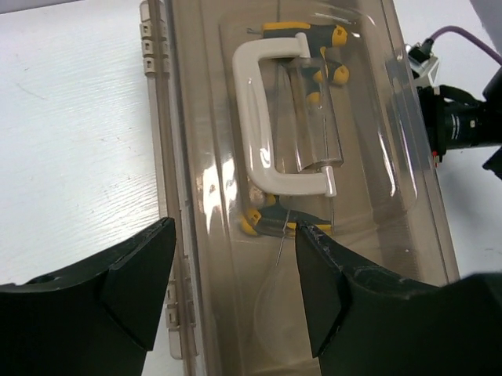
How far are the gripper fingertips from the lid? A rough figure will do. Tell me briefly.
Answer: 5 in from the fingertips.
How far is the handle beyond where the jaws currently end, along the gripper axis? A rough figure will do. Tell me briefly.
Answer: About 2 in.
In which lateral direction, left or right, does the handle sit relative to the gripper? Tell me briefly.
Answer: Right, as far as I can tell.
